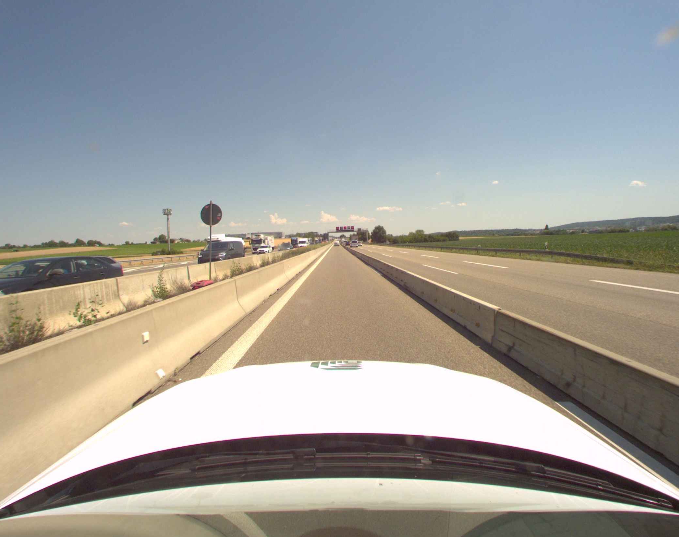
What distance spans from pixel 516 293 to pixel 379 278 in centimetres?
529

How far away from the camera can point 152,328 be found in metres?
3.62

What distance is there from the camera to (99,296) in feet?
22.5

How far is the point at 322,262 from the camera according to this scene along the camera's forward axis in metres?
24.3

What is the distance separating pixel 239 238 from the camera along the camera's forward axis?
6362 cm

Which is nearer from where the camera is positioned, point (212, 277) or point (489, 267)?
point (212, 277)

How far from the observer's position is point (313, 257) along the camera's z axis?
27.4m

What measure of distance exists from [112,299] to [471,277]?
1229 cm

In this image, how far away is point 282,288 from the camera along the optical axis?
34.8ft

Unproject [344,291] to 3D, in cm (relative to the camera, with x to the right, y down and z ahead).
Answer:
(14, 68, 980)

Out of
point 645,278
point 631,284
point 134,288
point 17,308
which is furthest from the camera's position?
point 645,278

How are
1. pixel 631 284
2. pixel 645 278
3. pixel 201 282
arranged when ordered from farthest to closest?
1. pixel 645 278
2. pixel 631 284
3. pixel 201 282

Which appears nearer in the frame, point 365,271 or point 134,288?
point 134,288

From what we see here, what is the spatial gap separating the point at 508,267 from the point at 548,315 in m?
12.5

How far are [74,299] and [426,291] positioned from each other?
769 centimetres

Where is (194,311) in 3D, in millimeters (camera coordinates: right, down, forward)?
(-2146, 607, 4673)

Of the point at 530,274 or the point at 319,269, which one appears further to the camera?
the point at 319,269

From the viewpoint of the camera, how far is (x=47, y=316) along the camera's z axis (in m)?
4.99

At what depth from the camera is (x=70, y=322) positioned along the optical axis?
5.84 m

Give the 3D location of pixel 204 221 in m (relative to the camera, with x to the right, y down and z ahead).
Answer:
(-4.69, -1.62, 10.72)

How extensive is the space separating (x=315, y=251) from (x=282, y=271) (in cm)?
2035

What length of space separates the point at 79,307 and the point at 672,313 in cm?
1199

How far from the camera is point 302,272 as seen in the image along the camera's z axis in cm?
1636
